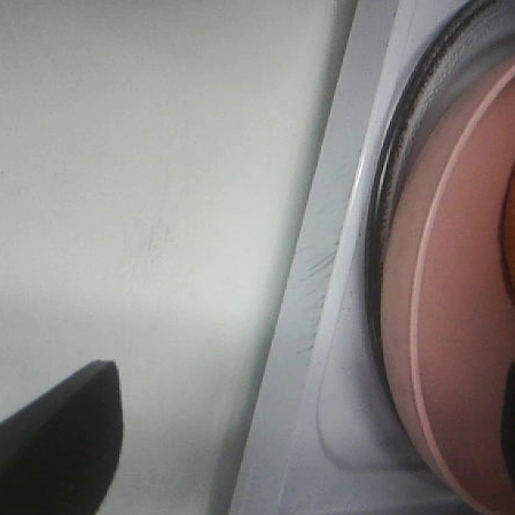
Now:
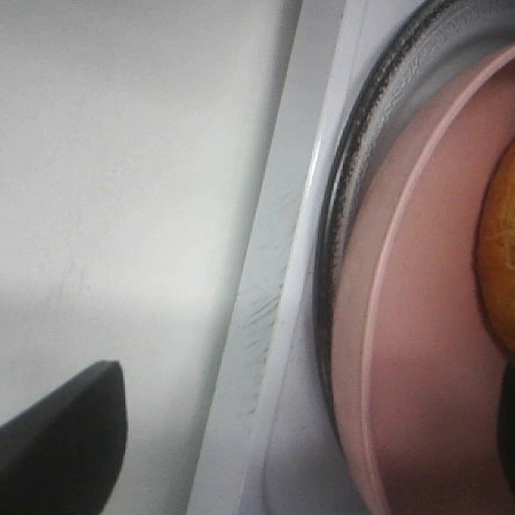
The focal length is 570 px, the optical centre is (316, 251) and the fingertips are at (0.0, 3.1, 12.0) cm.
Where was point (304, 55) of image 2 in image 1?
[360, 44]
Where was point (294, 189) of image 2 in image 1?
[349, 162]
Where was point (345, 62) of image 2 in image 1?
[397, 51]
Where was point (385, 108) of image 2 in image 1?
[429, 95]
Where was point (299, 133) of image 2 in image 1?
[354, 113]
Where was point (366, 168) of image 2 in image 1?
[412, 145]
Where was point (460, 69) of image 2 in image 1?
[493, 64]
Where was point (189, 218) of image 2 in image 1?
[254, 188]
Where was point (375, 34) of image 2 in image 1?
[423, 30]
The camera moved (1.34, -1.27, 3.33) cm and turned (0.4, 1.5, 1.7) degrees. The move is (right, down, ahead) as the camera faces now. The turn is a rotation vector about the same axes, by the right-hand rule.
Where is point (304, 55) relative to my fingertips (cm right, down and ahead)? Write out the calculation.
Match in image 1: (360, 44)
Lens distortion: small
With the camera's turn undone = (360, 44) rotated by (-0.4, -1.5, -1.7) degrees = (339, 48)
Parallax in x = 339 − 304 = 35 px
Pixels from centre = 339 − 316 = 23 px
Depth = (focal length × move right − pixels from centre × move ahead) ÷ parallax = (570 × 1.34 − 23 × 3.33) ÷ 35 = (763.8 − 76.59) ÷ 35 = 687.21 ÷ 35 = 19.6 cm
Right of the camera = (x − centre x) × depth ÷ focal length = (304 − 316) × 19.6 ÷ 570 = -0.4 cm
Down from the camera = (y − centre y) × depth ÷ focal length = (55 − 251) × 19.6 ÷ 570 = -6.7 cm
From the fingertips = (right, down, depth) − fingertips = (-0.4, -6.7, 19.6) − (0.0, 3.1, 12.0) = (-0.4, -9.8, 7.6) cm
Would closing now pinch that exact spot? no
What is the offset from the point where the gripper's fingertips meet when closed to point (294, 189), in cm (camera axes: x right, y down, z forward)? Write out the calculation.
Match in image 1: (349, 162)
Lens distortion: small
With the camera's turn undone = (349, 162) rotated by (-0.4, -1.5, -1.7) degrees = (331, 165)
Parallax in x = 331 − 294 = 37 px
Pixels from centre = 331 − 316 = 15 px
Depth = (focal length × move right − pixels from centre × move ahead) ÷ parallax = (570 × 1.34 − 15 × 3.33) ÷ 37 = (763.8 − 49.95) ÷ 37 = 713.85 ÷ 37 = 19.3 cm
Right of the camera = (x − centre x) × depth ÷ focal length = (294 − 316) × 19.3 ÷ 570 = -0.7 cm
Down from the camera = (y − centre y) × depth ÷ focal length = (189 − 251) × 19.3 ÷ 570 = -2.1 cm
From the fingertips = (right, down, depth) − fingertips = (-0.7, -2.1, 19.3) − (0.0, 3.1, 12.0) = (-0.7, -5.2, 7.3) cm
Would closing now pinch that exact spot? no
